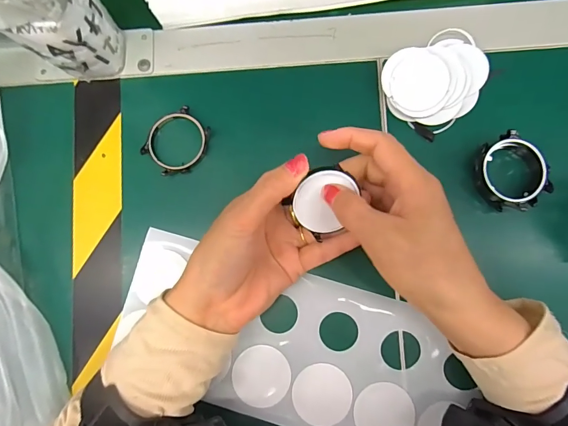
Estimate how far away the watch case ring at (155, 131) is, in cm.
29.5
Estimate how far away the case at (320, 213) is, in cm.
24.5
